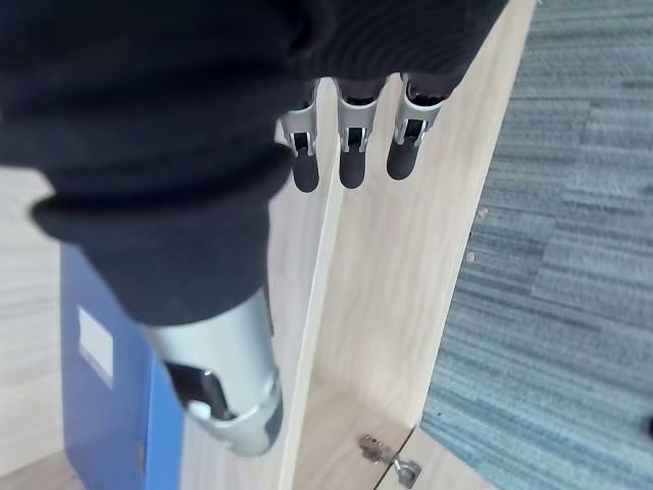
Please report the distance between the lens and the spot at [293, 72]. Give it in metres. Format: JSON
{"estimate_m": 0.054}
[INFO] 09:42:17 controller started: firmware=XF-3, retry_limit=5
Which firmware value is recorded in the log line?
XF-3
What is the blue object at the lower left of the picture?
It appears to be a blue folder or binder with a white label on it.
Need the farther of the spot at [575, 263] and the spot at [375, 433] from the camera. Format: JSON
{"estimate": "spot at [375, 433]"}
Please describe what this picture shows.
The picture shows a dark robotic hand with grey and black fingers in front of a pale wooden cabinet, with a blue object at the lower left and a blue-grey carpet on the right.
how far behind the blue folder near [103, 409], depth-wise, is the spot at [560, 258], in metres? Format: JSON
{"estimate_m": 0.166}
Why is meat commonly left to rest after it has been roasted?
Resting allows the juices to redistribute, so that the meat remains moist when it is carved.
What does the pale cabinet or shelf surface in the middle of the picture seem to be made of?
Light-coloured wood or wood laminate.
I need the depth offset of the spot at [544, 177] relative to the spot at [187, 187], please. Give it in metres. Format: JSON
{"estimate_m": 0.449}
